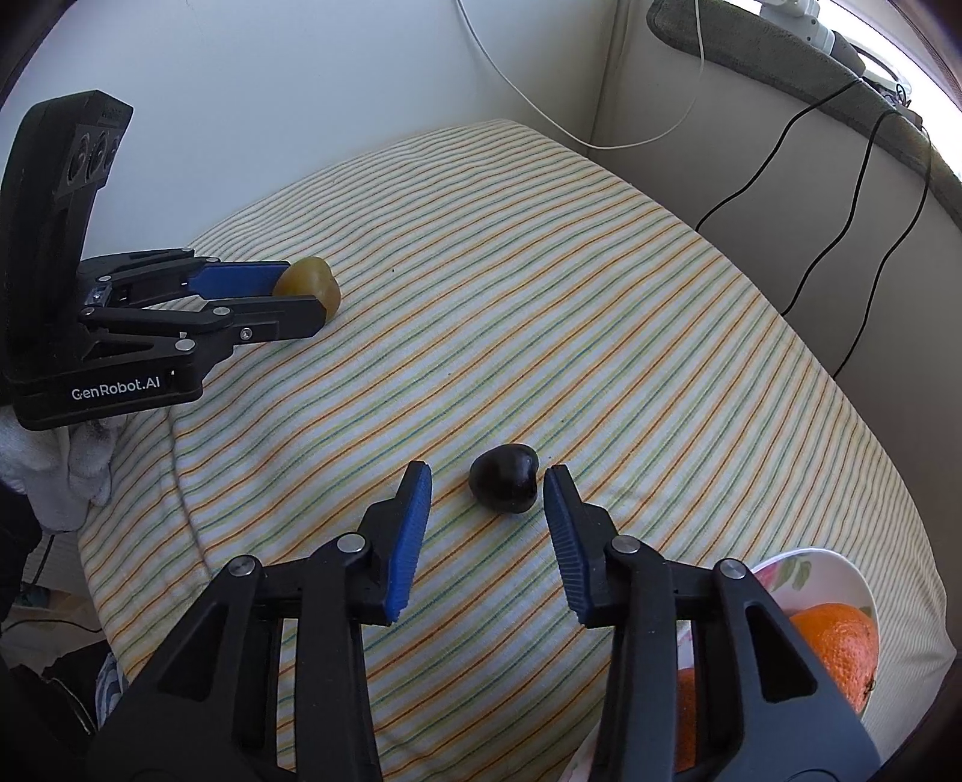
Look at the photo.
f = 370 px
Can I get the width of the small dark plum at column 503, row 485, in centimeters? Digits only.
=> 2.4
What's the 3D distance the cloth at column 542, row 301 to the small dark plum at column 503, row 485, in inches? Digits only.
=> 3.8
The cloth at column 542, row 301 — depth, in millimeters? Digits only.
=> 177
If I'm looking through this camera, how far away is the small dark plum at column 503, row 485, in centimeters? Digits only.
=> 11.9
